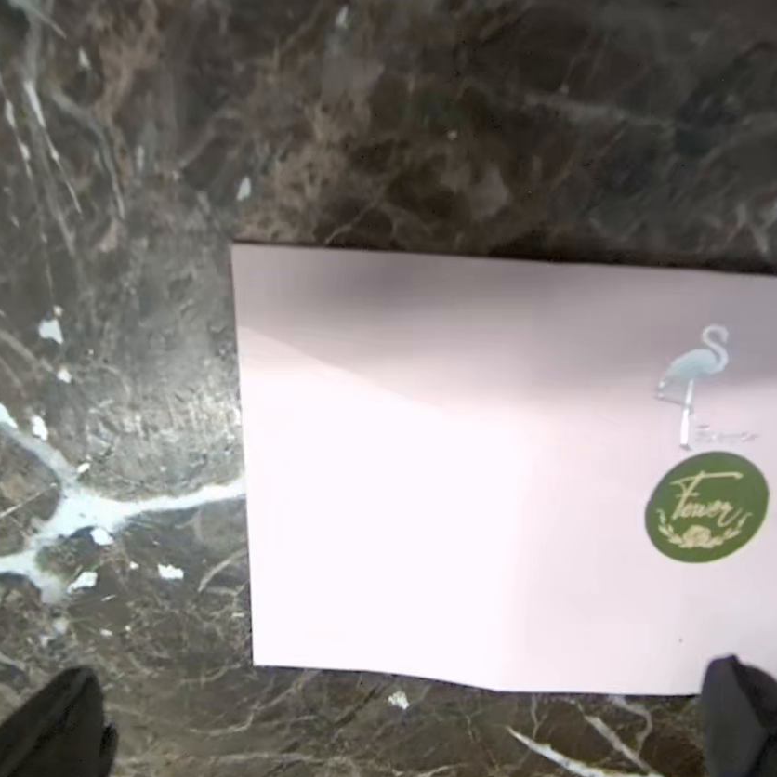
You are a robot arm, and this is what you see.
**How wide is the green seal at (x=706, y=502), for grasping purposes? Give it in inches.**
1.2

